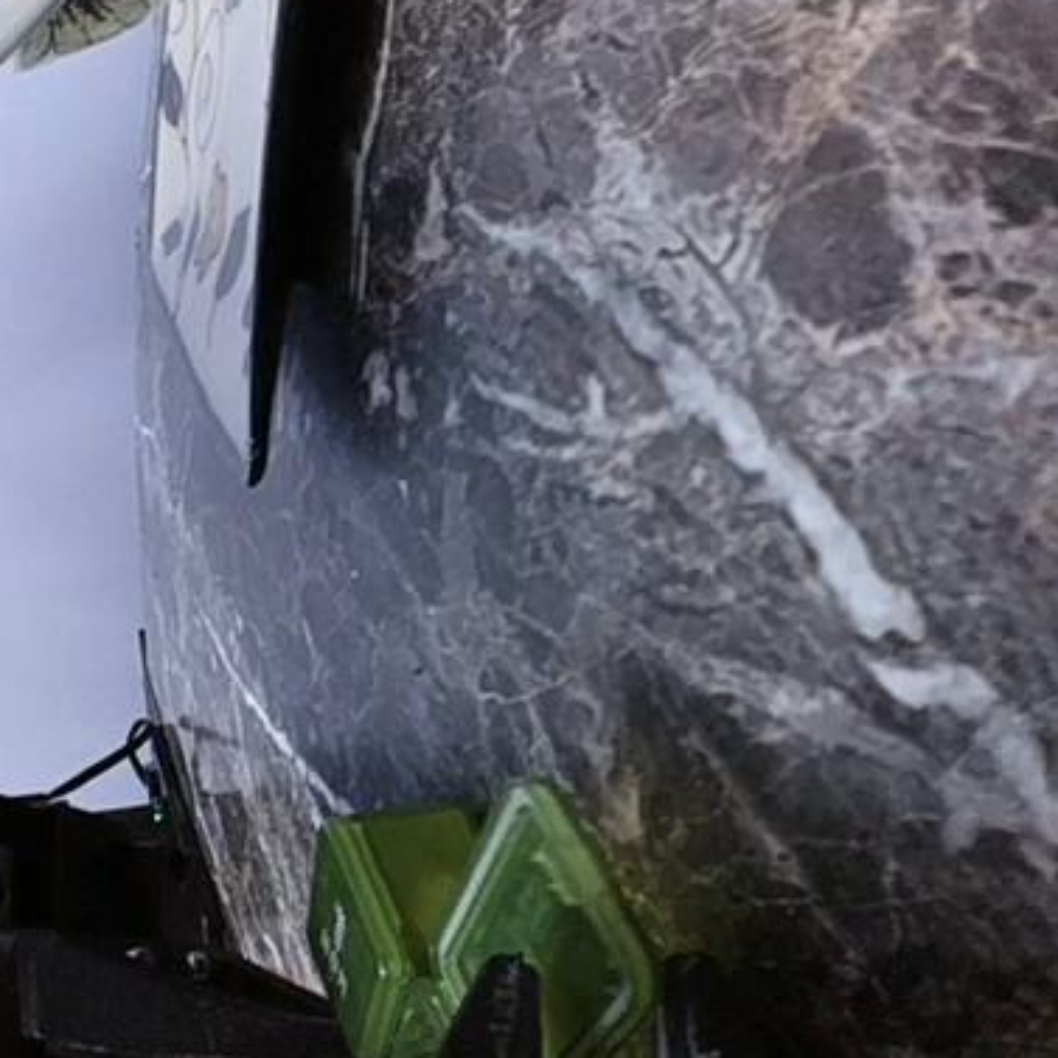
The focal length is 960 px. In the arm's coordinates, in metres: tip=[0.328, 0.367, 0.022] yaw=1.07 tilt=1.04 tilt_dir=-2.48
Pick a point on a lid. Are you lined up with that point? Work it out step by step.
Lid: at (537, 902)
Going straight down, the gripper lands at: (682, 960)
Error right in the image ≈ -0.008 m
Error up in the image ≈ 0.008 m
Image right, in the arm's axes = (cos(yaw), sin(yaw)) = (cos(1.07), sin(1.07)) = (0.480, 0.877)
Image up, in the arm's axes = (-sin(yaw), cos(yaw)) = (-0.877, 0.480)
Move = error right × image right + error up × image up = -0.008 × (0.480, 0.877) + 0.008 × (-0.877, 0.480) = (-0.011, -0.003) m
Target = tip + move = (0.328, 0.367) + (-0.011, -0.003) = (0.317, 0.364) m
Length of the move = √((-0.011)² + (-0.003)²) = 0.011 m
Lined up (within 0.02 m)? 0.011 < 0.02, so yes
